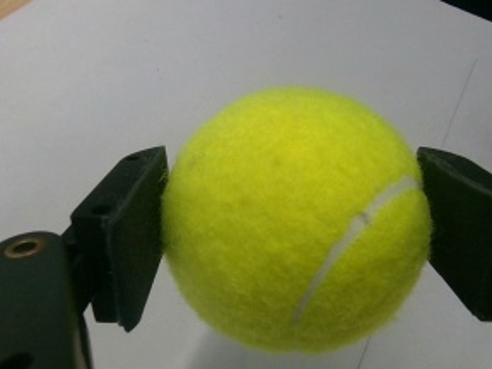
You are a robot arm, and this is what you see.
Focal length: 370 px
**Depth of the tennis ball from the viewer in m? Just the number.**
0.078

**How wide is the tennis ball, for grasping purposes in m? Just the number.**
0.067

